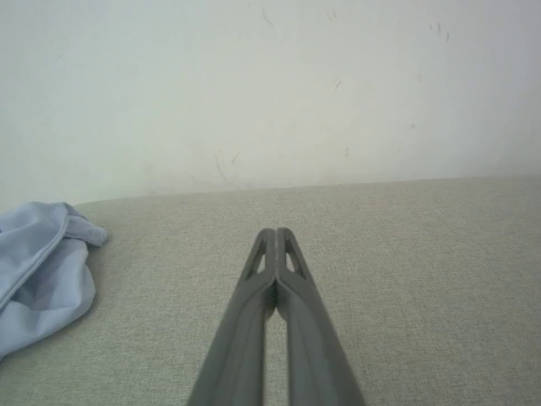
**Along the viewing direction, how far away is the garment at (5,282) in cm? Number only.**
24.0

**Is the spot at (376,247) more remote from the camera than the spot at (370,74)?**
no

**Where along the depth axis is the spot at (70,16), counting from the camera in cm? Number only.**
42.8

